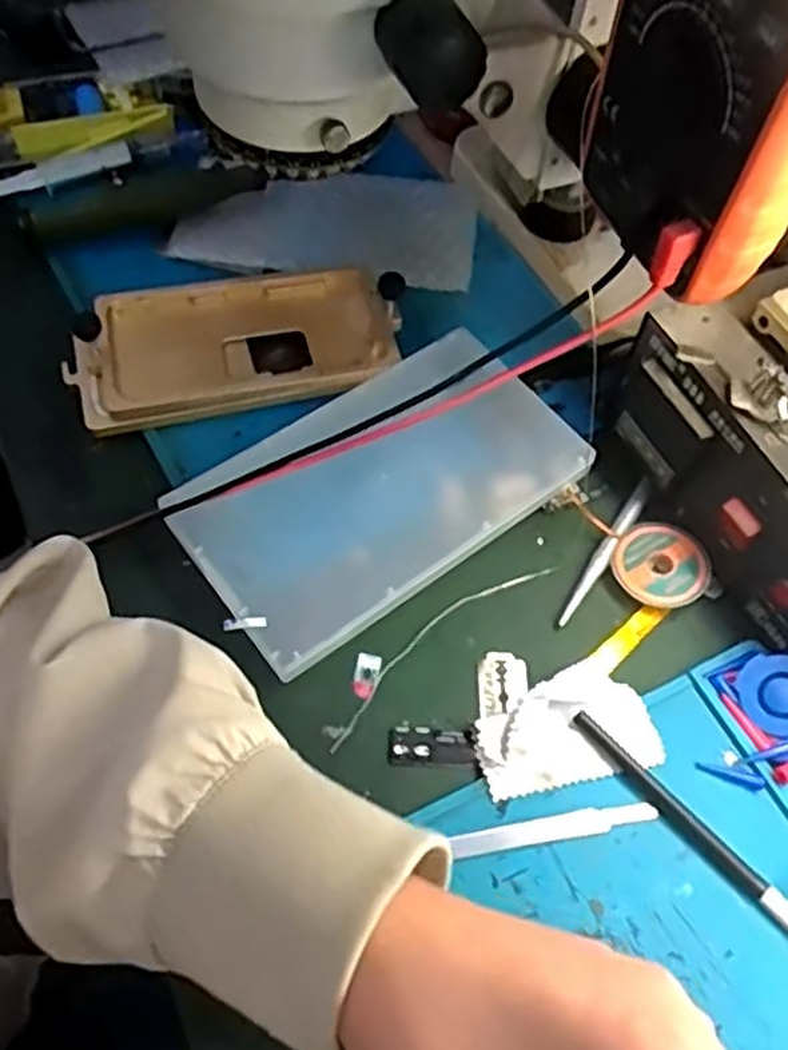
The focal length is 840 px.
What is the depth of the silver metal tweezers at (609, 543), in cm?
41.5
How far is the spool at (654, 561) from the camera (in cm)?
40.8
